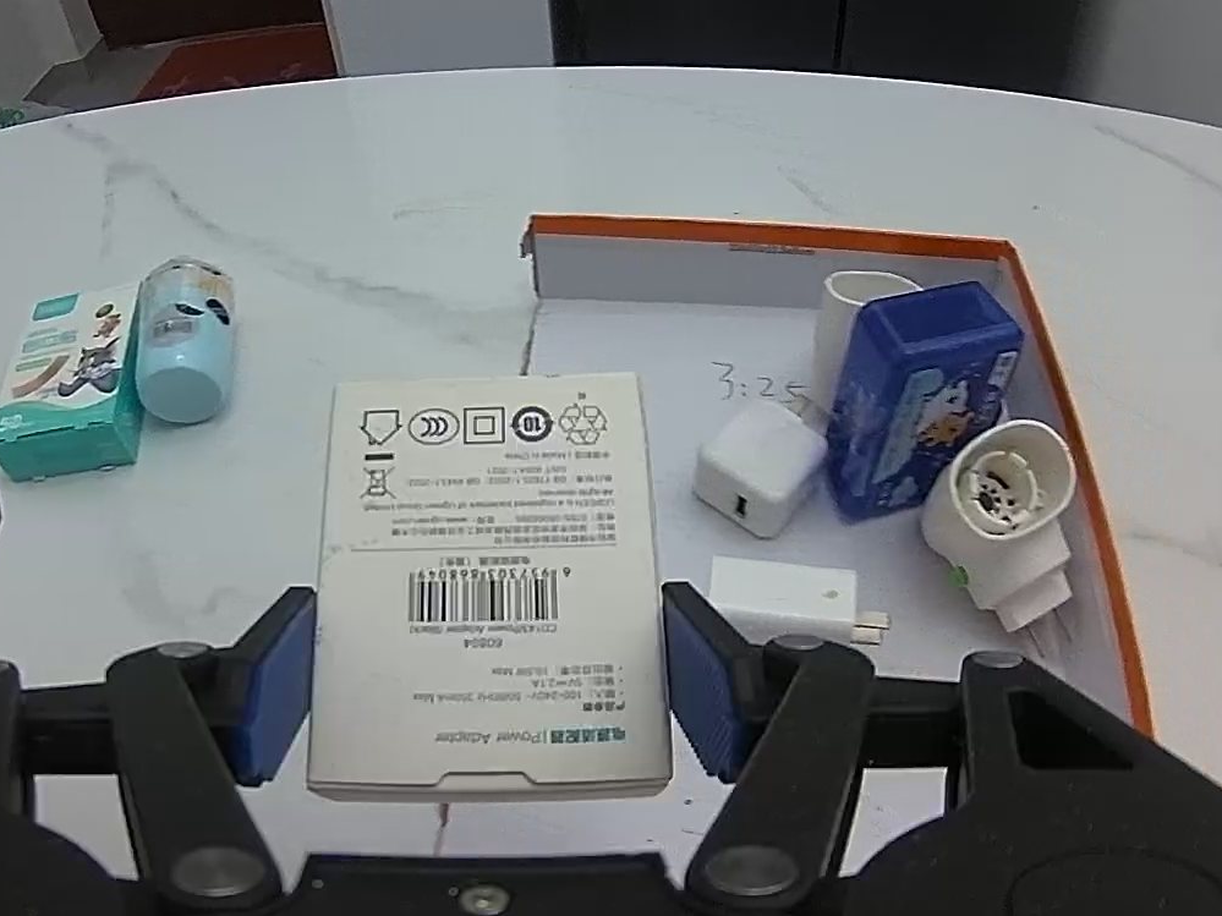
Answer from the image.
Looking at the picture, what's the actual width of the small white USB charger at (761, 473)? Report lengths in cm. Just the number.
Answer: 4.3
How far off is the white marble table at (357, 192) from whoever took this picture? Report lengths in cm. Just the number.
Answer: 52.7
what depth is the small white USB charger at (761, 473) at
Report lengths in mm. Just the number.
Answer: 325
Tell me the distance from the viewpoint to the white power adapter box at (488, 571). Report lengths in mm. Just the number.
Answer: 135
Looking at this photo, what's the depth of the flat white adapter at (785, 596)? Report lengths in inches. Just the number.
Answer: 10.9
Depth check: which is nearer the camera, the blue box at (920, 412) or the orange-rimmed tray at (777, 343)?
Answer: blue box
